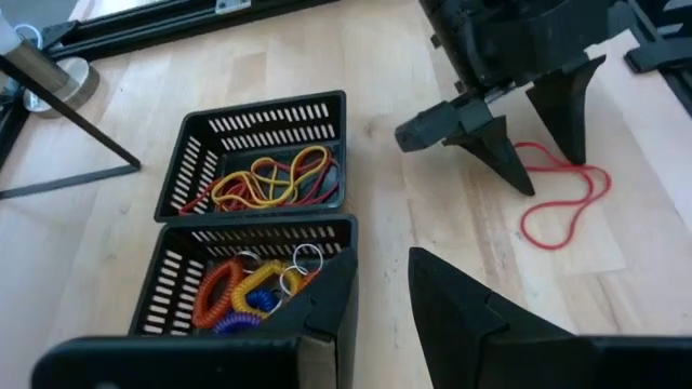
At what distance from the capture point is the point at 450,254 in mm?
269

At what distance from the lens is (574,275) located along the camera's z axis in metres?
0.244

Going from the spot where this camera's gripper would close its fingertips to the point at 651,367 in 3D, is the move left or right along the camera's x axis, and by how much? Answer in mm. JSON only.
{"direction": "right", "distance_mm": 21}

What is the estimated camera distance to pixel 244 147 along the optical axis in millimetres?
348

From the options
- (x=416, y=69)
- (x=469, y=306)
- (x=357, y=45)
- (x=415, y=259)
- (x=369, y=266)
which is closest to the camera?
(x=469, y=306)

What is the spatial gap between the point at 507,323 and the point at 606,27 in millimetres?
199

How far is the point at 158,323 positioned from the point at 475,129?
0.878 feet

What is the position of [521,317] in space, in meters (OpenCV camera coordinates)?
(0.032, 0.022, 0.064)

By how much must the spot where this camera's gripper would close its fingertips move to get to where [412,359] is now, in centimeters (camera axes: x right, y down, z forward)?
(3.4, 9.2, 13.1)

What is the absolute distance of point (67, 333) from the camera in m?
0.308

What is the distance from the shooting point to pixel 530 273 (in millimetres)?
250

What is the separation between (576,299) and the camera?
23.6 centimetres

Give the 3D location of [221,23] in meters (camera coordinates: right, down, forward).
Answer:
(-0.174, -0.238, 0.474)

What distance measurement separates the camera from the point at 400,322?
0.832 feet

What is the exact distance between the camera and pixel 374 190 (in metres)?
0.309

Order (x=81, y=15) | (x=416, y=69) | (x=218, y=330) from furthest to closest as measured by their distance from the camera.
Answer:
1. (x=81, y=15)
2. (x=416, y=69)
3. (x=218, y=330)

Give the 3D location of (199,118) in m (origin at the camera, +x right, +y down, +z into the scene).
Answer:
(-0.137, -0.073, 0.320)

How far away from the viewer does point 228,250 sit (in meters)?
0.289

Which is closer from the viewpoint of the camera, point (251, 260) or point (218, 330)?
point (218, 330)

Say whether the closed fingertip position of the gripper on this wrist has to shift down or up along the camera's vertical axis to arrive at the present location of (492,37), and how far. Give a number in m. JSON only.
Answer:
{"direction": "up", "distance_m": 0.121}

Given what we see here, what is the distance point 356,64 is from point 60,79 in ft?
1.289

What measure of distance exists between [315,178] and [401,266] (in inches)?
4.47

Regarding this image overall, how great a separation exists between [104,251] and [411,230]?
298 millimetres

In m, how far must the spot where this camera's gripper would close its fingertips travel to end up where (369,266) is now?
0.172

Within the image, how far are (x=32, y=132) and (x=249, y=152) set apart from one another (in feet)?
1.109

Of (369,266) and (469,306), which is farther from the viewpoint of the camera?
(369,266)

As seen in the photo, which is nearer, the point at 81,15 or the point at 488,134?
the point at 488,134
